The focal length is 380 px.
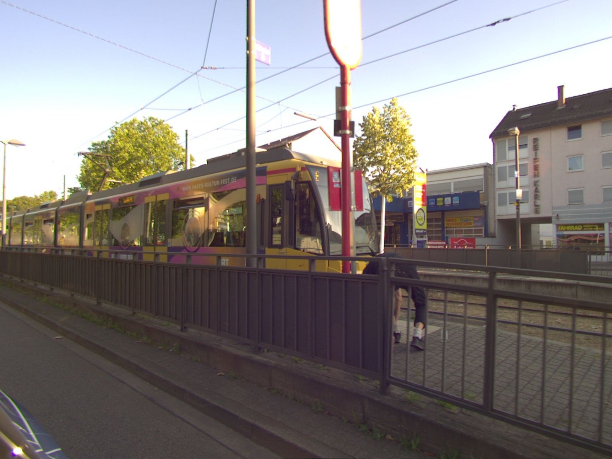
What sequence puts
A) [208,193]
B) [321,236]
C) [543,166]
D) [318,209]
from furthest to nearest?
[543,166], [208,193], [321,236], [318,209]

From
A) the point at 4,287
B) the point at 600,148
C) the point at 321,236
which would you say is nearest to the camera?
the point at 321,236

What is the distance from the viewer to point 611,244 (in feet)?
98.4

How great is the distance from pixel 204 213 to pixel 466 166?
1338 inches

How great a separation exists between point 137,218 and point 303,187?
20.0 ft

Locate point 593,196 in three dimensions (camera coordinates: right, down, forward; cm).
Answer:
(2399, -273, 3065)

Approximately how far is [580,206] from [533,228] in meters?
14.8

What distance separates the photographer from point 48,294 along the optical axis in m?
8.18

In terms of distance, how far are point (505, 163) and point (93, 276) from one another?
123 ft

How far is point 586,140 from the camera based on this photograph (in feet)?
102

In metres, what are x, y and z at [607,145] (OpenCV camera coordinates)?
(24.69, -6.66, 30.04)

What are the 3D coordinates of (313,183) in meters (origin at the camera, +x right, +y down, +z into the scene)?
(0.15, -0.88, 7.46)

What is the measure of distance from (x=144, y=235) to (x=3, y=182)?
598cm

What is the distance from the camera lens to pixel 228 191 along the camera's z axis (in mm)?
8714

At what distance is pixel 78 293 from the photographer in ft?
23.8

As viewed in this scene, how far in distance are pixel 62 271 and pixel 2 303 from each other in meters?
2.59

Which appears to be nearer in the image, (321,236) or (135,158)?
(321,236)

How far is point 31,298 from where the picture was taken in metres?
8.89

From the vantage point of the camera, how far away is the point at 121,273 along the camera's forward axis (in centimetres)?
591

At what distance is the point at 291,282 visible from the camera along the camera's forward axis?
7.43 metres

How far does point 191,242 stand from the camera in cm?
963

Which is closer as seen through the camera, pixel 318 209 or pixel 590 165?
pixel 318 209

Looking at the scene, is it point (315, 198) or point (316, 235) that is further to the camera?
point (316, 235)
